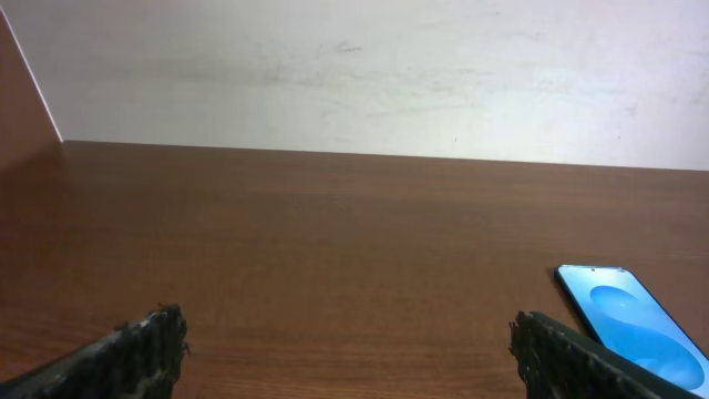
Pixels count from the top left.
The phone near (626, 320) right of the gripper?
Yep
if the hand moves 30 cm straight ahead, does it still fall short of the phone near (626, 320)
Nope
